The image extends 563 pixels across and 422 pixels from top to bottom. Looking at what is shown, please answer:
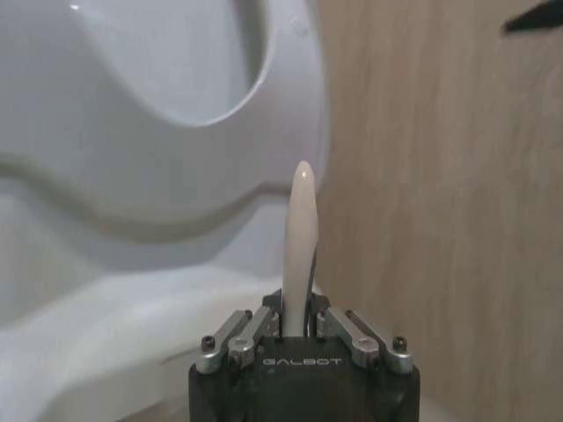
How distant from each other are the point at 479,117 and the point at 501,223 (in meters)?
0.153

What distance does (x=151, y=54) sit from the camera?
0.281m

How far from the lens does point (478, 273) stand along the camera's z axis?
0.537 metres

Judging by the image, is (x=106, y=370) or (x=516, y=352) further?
(x=516, y=352)

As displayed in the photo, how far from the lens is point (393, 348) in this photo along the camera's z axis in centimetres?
11.9

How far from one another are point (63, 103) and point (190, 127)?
88mm

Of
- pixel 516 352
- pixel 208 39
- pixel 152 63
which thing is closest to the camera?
pixel 152 63

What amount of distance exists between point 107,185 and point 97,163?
0.016 metres

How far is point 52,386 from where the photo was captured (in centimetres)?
18.6

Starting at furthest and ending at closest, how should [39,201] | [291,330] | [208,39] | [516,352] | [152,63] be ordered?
[516,352]
[208,39]
[152,63]
[39,201]
[291,330]

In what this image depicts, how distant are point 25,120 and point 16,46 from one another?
33mm

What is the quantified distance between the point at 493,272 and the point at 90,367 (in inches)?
24.13

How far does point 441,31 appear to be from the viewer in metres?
0.579

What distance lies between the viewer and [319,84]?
36.1cm

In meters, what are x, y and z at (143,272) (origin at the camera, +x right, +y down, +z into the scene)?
(-0.130, 0.039, 0.264)

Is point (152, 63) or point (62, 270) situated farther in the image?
point (152, 63)

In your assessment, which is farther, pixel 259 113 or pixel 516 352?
pixel 516 352

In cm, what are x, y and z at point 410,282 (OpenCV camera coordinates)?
(28.2, 11.1, 63.4)

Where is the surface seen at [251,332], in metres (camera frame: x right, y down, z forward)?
(-0.015, 0.040, 0.129)

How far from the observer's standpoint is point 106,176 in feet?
0.718

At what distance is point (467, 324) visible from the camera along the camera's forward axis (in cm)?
55.3

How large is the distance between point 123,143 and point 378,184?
586 mm

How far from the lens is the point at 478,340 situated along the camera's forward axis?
0.539 m
